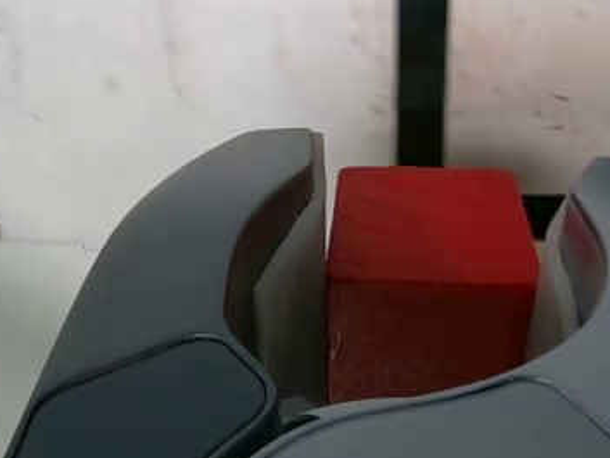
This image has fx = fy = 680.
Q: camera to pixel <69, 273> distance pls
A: Estimated at 28.2 cm.
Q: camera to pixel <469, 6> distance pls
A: Estimated at 22.0 cm.
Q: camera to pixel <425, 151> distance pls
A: Estimated at 24.1 cm.
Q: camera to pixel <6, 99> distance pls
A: Estimated at 25.4 cm.
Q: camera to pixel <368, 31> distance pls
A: Estimated at 22.7 cm.
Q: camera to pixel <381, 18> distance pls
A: Estimated at 22.5 cm.
